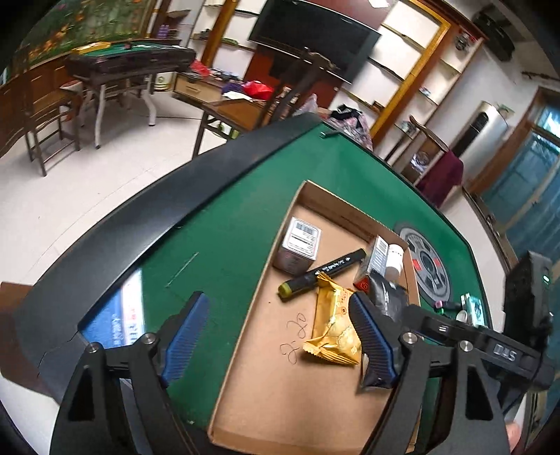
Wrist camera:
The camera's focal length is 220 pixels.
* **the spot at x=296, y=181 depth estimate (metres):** 0.349
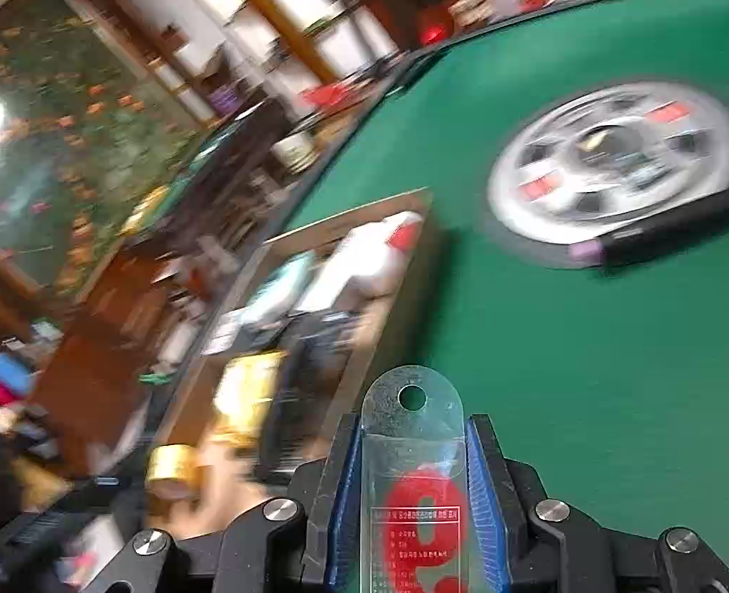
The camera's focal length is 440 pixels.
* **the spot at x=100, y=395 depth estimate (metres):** 2.398
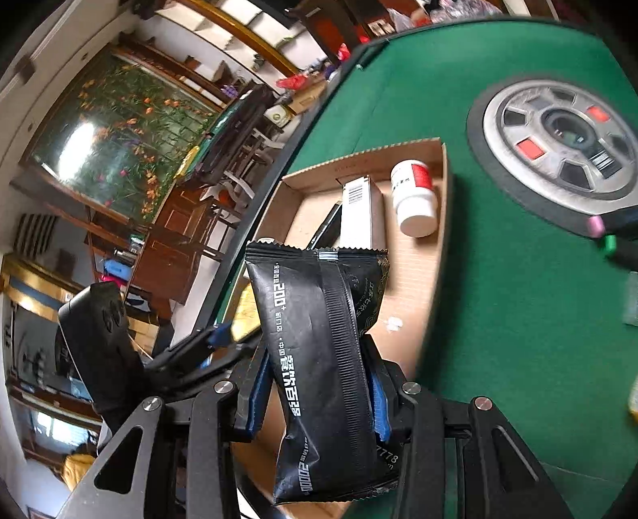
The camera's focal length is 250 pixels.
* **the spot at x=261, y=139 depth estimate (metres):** 1.809
